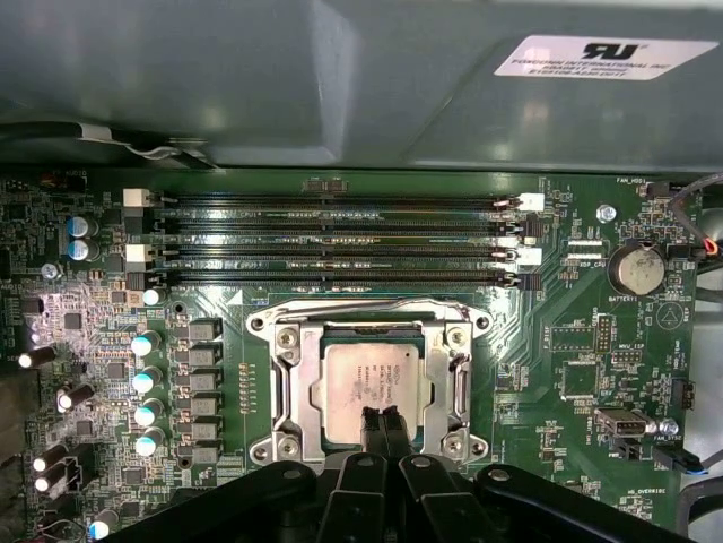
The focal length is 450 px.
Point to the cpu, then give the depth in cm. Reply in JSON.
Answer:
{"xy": [375, 388], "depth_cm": 18.5}

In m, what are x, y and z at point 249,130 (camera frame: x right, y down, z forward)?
(-0.035, -0.048, 0.143)

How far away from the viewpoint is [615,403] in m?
0.200

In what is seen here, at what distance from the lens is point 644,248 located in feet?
0.614

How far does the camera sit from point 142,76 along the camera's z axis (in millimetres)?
98

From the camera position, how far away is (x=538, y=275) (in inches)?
6.94

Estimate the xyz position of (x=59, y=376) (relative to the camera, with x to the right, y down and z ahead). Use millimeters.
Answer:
(-126, 40, 186)

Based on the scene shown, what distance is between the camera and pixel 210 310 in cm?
18.6

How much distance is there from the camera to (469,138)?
0.137 meters

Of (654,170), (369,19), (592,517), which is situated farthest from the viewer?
(654,170)

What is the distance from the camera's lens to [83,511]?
19.2cm

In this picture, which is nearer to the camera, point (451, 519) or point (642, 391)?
point (451, 519)

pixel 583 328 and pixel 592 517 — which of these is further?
pixel 583 328

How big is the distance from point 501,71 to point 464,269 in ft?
0.373

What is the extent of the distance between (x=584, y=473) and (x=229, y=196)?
199 millimetres

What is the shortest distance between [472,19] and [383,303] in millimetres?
134

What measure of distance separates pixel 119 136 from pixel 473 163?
129 mm

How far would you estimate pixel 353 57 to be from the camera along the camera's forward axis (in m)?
0.077
